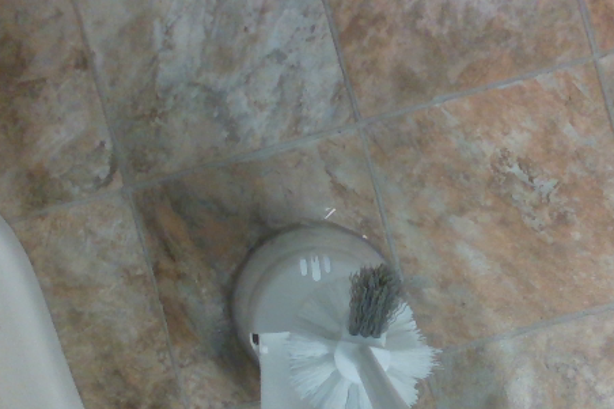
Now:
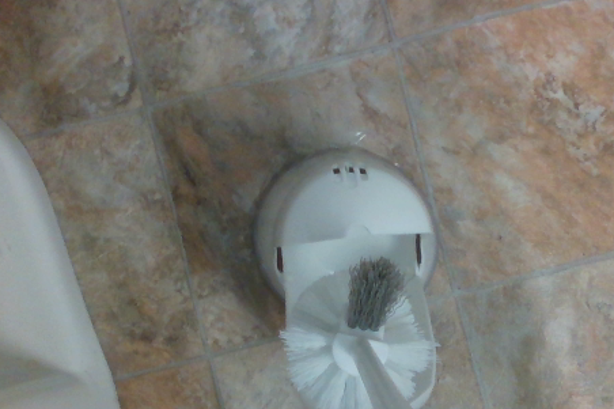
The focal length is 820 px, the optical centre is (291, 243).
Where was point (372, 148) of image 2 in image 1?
[342, 222]
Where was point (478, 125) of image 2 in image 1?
[440, 199]
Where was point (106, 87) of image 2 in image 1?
[88, 171]
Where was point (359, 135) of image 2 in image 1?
[329, 210]
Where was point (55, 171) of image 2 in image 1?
[41, 251]
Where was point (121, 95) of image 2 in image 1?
[103, 178]
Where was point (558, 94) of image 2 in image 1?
[514, 168]
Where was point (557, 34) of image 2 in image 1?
[511, 112]
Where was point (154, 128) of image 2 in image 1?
[134, 207]
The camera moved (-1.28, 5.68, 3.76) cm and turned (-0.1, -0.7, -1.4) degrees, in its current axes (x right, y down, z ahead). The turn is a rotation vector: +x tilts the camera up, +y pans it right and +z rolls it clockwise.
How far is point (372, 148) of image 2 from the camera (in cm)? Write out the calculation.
In image 1: (342, 222)
Lens distortion: small
Without the rotation = (342, 222) rotated by (0.1, 0.7, 1.4) degrees = (353, 222)
Shift in y = 222 − 148 = 74 px
Pixels from centre = 222 − 243 = -21 px
Depth = (focal length × move down − pixels from centre × move ahead) / shift = (820 × 5.68 − (-21) × 3.76) / 74 = (4657.6 − (-78.96)) / 74 = 4736.56 / 74 = 64.0 cm
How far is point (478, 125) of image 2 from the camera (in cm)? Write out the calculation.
In image 1: (440, 199)
Lens distortion: small
Without the rotation = (440, 199) rotated by (0.1, 0.7, 1.4) degrees = (451, 201)
Shift in y = 201 − 125 = 76 px
Pixels from centre = 201 − 243 = -42 px
Depth = (focal length × move down − pixels from centre × move ahead) / shift = (820 × 5.68 − (-42) × 3.76) / 76 = (4657.6 − (-157.92)) / 76 = 4815.52 / 76 = 63.4 cm
